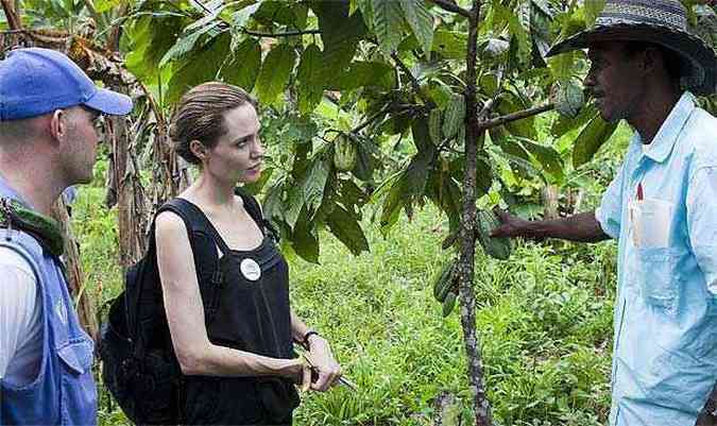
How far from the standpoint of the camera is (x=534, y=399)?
3.81 m

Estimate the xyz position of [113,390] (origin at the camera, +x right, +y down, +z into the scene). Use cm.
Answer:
(-57, 41, 204)

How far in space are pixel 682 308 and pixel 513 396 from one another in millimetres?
2053

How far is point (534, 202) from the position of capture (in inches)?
217

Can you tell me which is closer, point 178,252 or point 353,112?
point 178,252

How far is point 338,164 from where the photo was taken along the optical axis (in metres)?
2.34

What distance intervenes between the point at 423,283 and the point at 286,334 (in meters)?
3.08

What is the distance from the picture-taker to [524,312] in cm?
462

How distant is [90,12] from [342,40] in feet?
9.35

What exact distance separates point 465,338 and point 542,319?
244cm

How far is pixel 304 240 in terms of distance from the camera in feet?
8.45

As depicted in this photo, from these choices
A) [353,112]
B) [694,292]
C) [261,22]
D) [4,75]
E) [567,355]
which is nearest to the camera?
[4,75]

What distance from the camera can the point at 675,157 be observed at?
1863 millimetres

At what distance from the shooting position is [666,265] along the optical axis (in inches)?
72.9

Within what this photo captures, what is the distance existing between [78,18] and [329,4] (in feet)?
10.1

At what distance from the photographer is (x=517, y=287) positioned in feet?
16.0

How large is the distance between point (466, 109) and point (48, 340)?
3.95ft

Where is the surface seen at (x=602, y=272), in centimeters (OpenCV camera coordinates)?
(142, 35, 512)

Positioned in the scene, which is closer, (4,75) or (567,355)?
(4,75)

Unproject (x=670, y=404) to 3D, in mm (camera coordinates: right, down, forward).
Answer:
(663, 406, 1871)

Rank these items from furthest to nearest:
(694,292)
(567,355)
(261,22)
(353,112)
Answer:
(567,355), (353,112), (261,22), (694,292)

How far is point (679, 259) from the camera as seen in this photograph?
184 centimetres

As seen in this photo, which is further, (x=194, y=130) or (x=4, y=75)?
(x=194, y=130)
